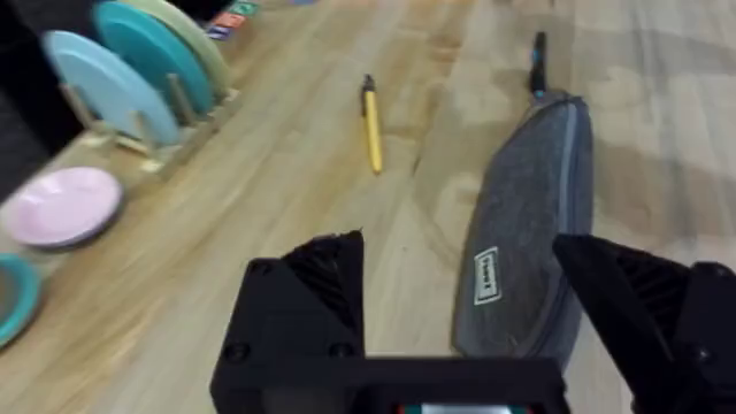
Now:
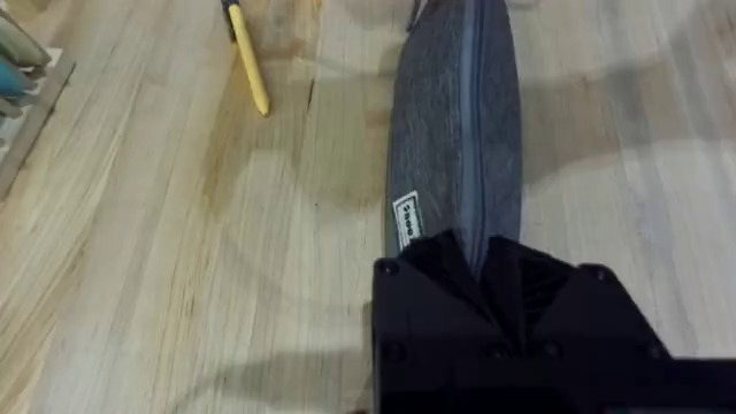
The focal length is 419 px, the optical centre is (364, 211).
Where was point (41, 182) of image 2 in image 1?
[194, 177]
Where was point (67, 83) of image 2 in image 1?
[233, 115]
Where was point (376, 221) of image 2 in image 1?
[452, 274]
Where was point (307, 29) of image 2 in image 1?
[422, 120]
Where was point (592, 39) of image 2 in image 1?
[659, 182]
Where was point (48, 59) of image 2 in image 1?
[227, 95]
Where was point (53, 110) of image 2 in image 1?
[217, 131]
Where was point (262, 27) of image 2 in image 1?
[389, 111]
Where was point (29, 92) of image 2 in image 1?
[207, 113]
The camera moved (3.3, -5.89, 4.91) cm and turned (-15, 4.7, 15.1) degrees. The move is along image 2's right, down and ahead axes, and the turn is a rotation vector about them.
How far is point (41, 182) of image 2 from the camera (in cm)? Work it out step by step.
Match in image 1: (194, 177)
Lens distortion: small
Without the rotation = (194, 177) rotated by (15, -4.7, -15.1) degrees = (126, 115)
Disparity in x = 126 − 41 = 85 px
Pixels from centre = 126 − 364 = -238 px
Depth = (focal length × move right − pixels from centre × move ahead) / disparity = (419 × 3.3 − (-238) × 4.91) / 85 = (1382.7 − (-1168.58)) / 85 = 2551.28 / 85 = 30.0 cm
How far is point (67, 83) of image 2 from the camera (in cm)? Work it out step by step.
Match in image 1: (233, 115)
Lens distortion: small
Without the rotation = (233, 115) rotated by (15, -4.7, -15.1) degrees = (141, 34)
Disparity in x = 141 − 67 = 74 px
Pixels from centre = 141 − 364 = -223 px
Depth = (focal length × move right − pixels from centre × move ahead) / disparity = (419 × 3.3 − (-223) × 4.91) / 74 = (1382.7 − (-1094.93)) / 74 = 2477.63 / 74 = 33.5 cm
